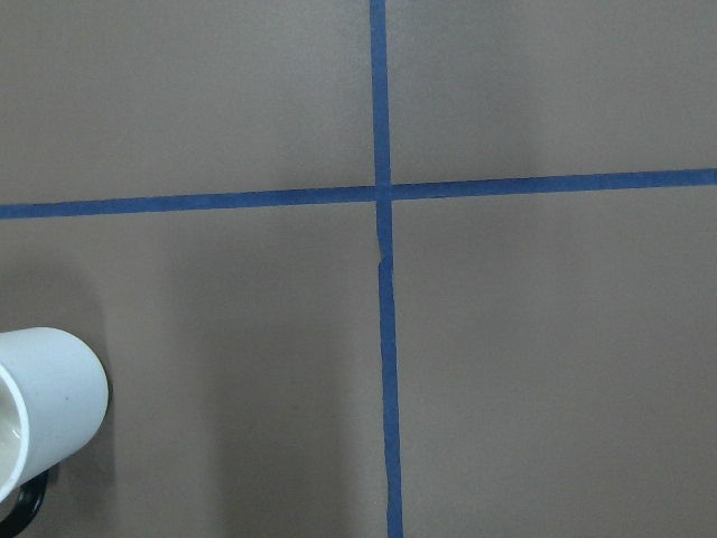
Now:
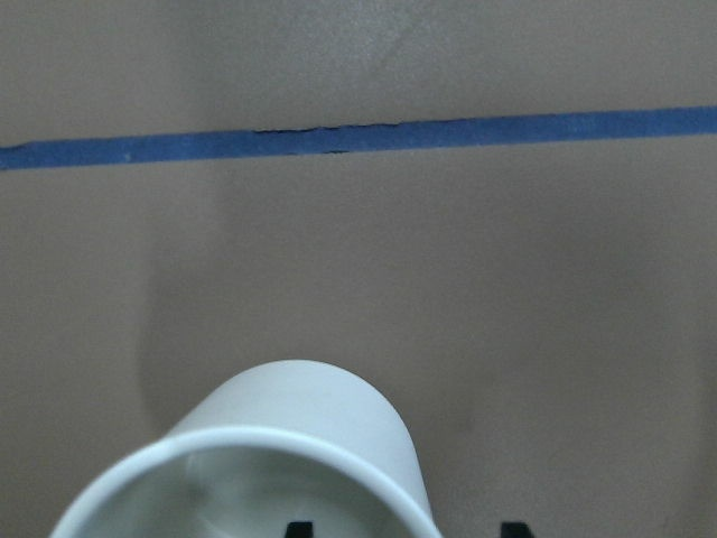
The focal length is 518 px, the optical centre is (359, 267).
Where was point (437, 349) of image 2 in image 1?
[127, 323]
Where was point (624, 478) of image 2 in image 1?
[230, 399]
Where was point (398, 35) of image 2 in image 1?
[105, 153]
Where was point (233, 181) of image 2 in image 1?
[21, 230]
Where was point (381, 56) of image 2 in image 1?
[97, 164]
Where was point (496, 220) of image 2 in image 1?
[158, 252]
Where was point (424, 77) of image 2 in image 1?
[119, 175]
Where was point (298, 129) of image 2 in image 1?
[54, 203]
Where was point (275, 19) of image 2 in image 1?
[42, 145]
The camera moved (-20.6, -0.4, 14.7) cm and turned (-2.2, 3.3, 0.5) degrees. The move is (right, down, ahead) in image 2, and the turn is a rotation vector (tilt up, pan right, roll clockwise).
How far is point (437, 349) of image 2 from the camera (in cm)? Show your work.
Match in image 1: (127, 323)
Lens distortion: small
Without the rotation = (127, 323) rotated by (2.2, -3.3, -0.5) degrees = (92, 306)
Disparity in x = 92 - 437 = -345 px
Pixels from centre = 92 - 359 = -267 px
Depth = (focal length · move right - pixels from centre · move ahead) / disparity = (518 · (-20.6) - (-267) · 14.7) / (-345) = (-10670.8 - (-3924.9)) / (-345) = -6745.9 / (-345) = 19.6 cm
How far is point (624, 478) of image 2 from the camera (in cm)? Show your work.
Match in image 1: (230, 399)
Lens distortion: small
Without the rotation = (230, 399) rotated by (2.2, -3.3, -0.5) degrees = (200, 381)
Disparity in x = 200 - 624 = -424 px
Pixels from centre = 200 - 359 = -159 px
Depth = (focal length · move right - pixels from centre · move ahead) / disparity = (518 · (-20.6) - (-159) · 14.7) / (-424) = (-10670.8 - (-2337.3)) / (-424) = -8333.5 / (-424) = 19.7 cm
